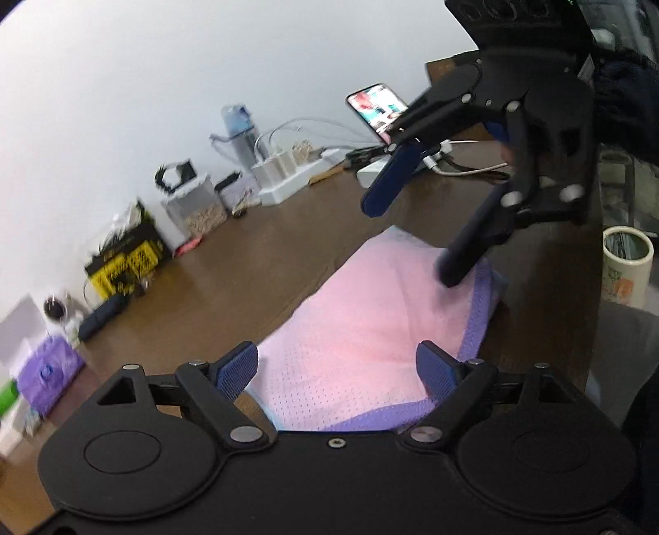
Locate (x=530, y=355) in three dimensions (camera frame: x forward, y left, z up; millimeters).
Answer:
(139, -105, -45)

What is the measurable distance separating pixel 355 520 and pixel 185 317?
36.0 centimetres

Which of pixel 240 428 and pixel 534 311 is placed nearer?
pixel 240 428

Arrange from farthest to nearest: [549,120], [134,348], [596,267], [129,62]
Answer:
[129,62] > [134,348] > [596,267] > [549,120]

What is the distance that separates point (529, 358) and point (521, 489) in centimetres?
12.5

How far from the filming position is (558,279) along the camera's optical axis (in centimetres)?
16.9

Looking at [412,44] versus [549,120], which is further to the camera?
[412,44]

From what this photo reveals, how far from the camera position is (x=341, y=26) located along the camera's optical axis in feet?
2.774

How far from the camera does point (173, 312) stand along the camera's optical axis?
0.370 m

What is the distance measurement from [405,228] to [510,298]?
0.151 metres

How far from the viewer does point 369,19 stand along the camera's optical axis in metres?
0.906

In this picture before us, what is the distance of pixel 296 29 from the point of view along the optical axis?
75.2 centimetres

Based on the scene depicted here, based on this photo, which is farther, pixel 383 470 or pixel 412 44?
pixel 412 44

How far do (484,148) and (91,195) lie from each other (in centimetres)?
81.4

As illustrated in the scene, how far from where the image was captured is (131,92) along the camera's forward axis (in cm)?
53.2

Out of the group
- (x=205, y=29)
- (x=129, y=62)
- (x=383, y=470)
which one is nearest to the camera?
(x=383, y=470)

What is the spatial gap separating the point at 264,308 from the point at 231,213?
0.485m

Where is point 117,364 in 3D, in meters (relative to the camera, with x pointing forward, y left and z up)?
(0.314, 0.286, -0.120)

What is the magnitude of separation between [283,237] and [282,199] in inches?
8.05

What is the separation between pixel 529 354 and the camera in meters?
0.140

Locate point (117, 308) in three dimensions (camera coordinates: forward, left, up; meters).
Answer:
(0.487, 0.428, -0.071)

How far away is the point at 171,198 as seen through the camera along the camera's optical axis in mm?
579

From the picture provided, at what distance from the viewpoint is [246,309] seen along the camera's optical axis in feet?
0.984
